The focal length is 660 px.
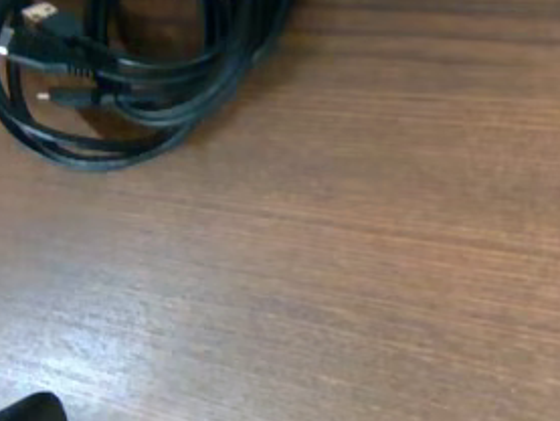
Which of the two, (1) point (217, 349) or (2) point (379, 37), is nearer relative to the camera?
(2) point (379, 37)

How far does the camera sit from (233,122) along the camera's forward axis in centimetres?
29.4

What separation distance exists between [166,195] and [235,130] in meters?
0.05

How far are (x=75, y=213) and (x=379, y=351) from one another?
0.17 meters

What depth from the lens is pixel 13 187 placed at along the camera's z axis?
1.201 feet

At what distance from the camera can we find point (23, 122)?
0.33m

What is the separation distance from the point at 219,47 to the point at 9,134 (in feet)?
0.49

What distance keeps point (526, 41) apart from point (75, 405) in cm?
27.4

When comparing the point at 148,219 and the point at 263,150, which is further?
the point at 148,219

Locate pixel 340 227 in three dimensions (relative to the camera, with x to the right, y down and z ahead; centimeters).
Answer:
(2.5, 0.7, 26.8)

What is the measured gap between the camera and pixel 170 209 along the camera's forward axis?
1.028 ft

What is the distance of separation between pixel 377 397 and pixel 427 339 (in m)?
0.03

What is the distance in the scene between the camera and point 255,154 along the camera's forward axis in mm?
289

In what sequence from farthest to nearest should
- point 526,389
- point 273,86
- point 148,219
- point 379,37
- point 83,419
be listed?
1. point 83,419
2. point 148,219
3. point 273,86
4. point 379,37
5. point 526,389

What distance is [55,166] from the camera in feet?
1.15

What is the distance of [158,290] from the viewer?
1.044ft

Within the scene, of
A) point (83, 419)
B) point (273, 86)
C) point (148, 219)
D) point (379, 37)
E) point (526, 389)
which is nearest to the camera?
point (526, 389)

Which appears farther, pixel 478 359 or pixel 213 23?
pixel 213 23

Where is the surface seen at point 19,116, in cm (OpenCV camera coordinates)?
(-11.9, -4.4, 33.0)

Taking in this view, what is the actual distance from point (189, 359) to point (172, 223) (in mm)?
62

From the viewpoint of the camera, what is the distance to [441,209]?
24.6 cm

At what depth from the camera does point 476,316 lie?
240 millimetres

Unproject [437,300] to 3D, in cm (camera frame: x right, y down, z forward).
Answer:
(6.1, 3.5, 24.8)
